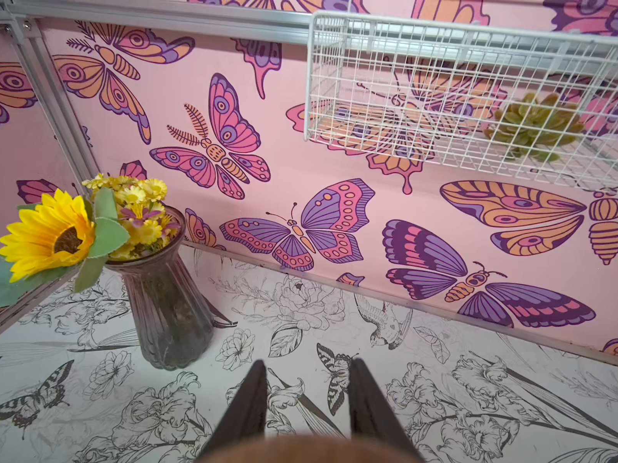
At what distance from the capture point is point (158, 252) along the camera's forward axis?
0.857ft

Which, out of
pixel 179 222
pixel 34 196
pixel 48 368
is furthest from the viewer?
pixel 34 196

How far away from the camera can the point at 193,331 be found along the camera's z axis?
0.369 metres

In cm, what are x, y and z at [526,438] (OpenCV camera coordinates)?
(29.3, 26.1, 35.8)

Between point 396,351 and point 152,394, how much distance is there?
37.0 cm

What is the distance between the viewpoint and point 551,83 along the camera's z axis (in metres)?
0.296

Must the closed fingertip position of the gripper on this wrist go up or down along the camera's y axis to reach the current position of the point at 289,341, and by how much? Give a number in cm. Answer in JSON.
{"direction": "down", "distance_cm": 12.0}

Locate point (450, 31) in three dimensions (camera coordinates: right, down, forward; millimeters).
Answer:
(146, -193, 266)

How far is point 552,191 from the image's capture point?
14.32 inches

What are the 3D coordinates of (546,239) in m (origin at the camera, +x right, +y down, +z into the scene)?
(0.365, 0.011, 0.402)

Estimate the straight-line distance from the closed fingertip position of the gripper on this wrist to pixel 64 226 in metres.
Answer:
0.267

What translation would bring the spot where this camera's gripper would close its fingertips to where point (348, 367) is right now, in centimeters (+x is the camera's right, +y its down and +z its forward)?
(6.2, 14.8, 31.4)

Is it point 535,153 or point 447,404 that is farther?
point 447,404

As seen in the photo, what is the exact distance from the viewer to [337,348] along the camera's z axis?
1.413 feet

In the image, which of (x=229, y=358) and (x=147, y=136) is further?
(x=147, y=136)

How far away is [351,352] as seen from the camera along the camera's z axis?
42.8 cm

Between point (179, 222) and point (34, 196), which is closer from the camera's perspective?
point (179, 222)

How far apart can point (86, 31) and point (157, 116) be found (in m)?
0.143

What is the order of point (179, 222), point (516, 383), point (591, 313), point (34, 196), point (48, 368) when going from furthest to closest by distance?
point (34, 196), point (591, 313), point (516, 383), point (48, 368), point (179, 222)

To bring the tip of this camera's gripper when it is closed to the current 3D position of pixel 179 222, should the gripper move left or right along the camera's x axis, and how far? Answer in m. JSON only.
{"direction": "left", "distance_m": 0.149}

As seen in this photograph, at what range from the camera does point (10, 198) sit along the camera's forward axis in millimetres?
453

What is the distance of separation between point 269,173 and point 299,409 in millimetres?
345

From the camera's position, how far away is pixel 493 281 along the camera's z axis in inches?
18.35

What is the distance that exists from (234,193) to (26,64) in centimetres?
38.4

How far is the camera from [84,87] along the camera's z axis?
46.1 cm

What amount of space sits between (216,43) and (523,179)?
468 millimetres

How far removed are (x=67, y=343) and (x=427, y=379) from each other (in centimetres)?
55.8
